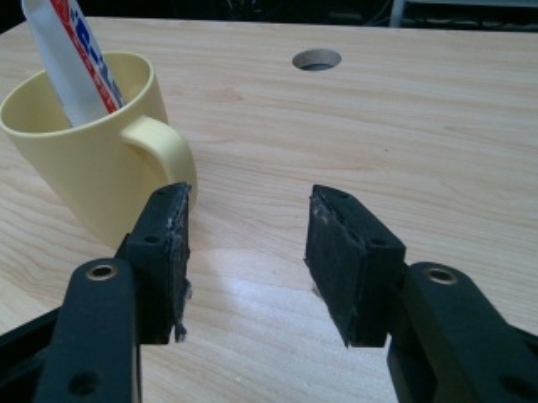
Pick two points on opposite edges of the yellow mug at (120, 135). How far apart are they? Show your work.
True size ≈ 7.4 cm
Opposite edges: (44, 179), (164, 111)
Apparent size = √((164 - 44)² + (179 - 111)²) = 138 px
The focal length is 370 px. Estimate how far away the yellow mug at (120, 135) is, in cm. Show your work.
Distance = focal length · true size / apparent size = 370 · 7.4 / 138 = 19.8 cm
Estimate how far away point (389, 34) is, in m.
0.393
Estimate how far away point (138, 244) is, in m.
0.074
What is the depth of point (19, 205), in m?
0.296
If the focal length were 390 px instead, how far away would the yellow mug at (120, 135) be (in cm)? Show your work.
Distance = focal length · true size / apparent size = 390 · 7.4 / 138 = 20.9 cm
